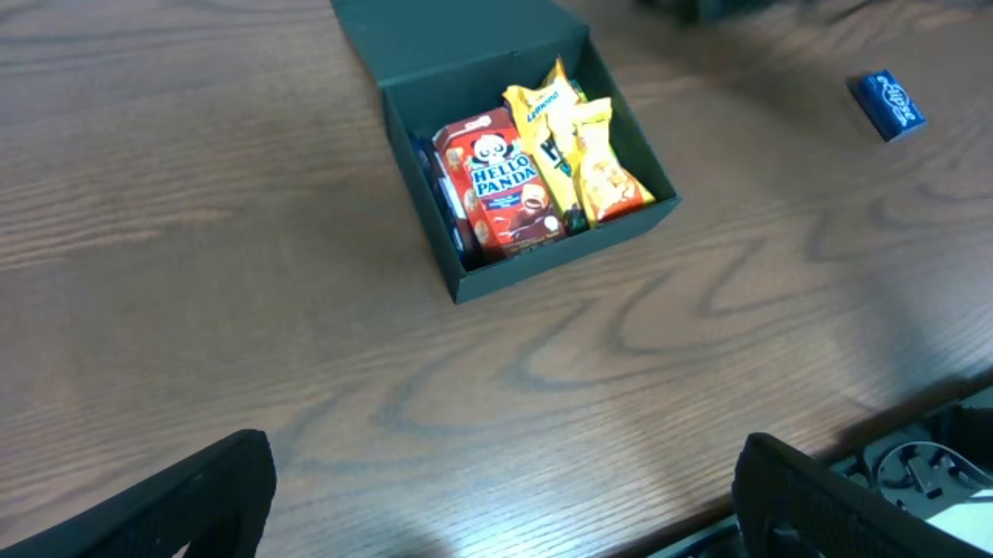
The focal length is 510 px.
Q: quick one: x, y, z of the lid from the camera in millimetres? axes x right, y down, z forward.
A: (-77, -219, 453)
